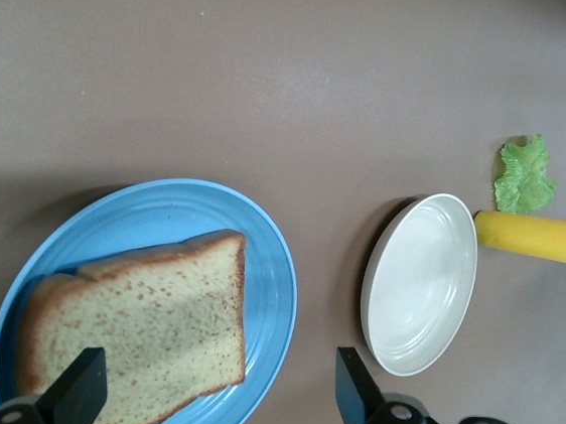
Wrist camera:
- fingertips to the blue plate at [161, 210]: 4 centimeters left, 5 centimeters up and 9 centimeters forward
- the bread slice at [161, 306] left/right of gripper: left
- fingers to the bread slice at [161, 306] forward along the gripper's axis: 7 centimeters
